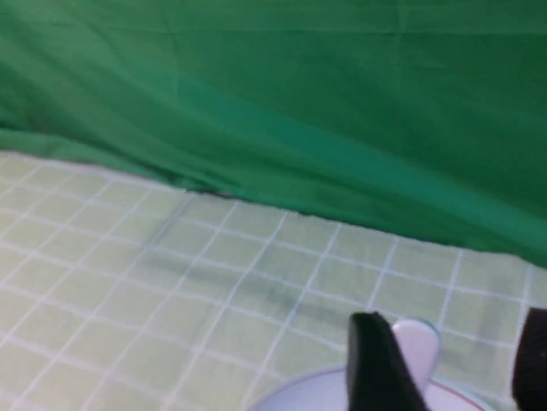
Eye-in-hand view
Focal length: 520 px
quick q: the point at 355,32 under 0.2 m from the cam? no
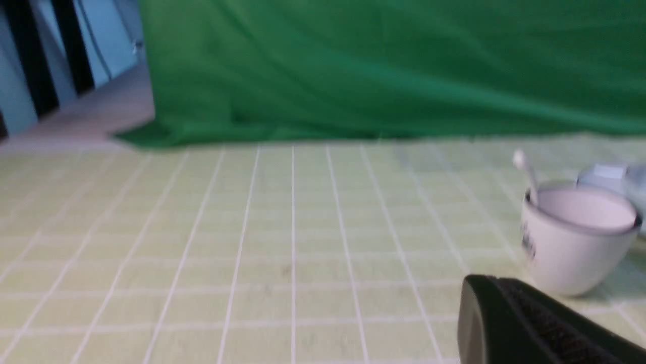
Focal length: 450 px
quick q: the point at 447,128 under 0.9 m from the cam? yes
